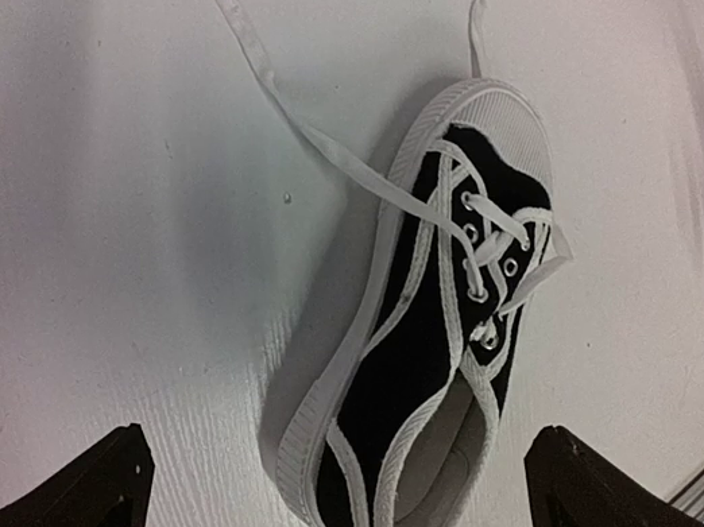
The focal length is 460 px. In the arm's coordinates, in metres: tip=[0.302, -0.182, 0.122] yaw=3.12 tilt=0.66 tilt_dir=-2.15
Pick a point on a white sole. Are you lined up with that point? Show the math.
White sole: at (300, 448)
Going straight down, the gripper lands at: (248, 359)
Gap right in the image ≈ 0.015 m
Gap up in the image ≈ -0.033 m
Image right, in the arm's axes = (cos(yaw), sin(yaw)) = (cos(3.12), sin(3.12)) = (-1.000, 0.022)
Image up, in the arm's axes = (-sin(yaw), cos(yaw)) = (-0.022, -1.000)
Move = gap right × image right + gap up × image up = 0.015 × (-1.000, 0.022) + (-0.033) × (-0.022, -1.000) = (-0.014, 0.033) m
Goal = tip + move = (0.302, -0.182) + (-0.014, 0.033) = (0.288, -0.149) m
Length of the move = √((-0.014)² + 0.033²) = 0.036 m
Lined up (within 0.02 m)? 0.036 ≥ 0.02, so no
